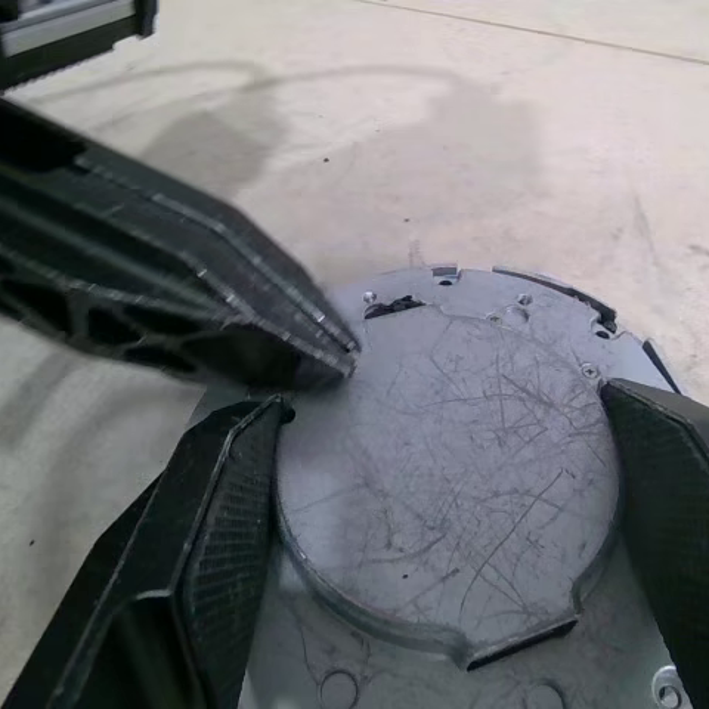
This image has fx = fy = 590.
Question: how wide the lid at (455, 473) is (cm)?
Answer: Around 5.0 cm, I'd say.

